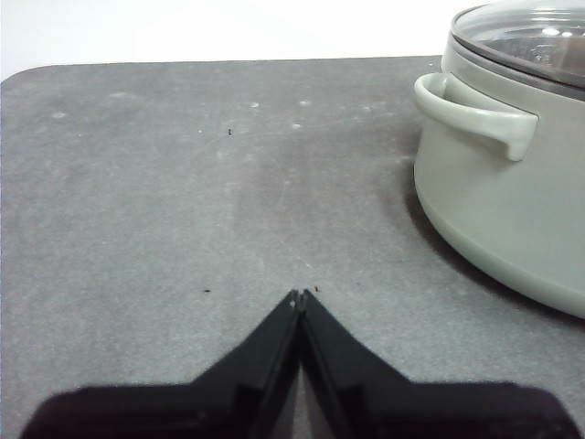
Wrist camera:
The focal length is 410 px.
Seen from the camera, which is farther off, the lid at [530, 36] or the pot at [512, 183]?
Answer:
the lid
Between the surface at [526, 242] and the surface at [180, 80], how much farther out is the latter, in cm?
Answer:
38 centimetres
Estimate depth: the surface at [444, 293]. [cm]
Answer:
27 centimetres
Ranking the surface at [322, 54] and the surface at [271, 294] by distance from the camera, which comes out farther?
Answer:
the surface at [322, 54]
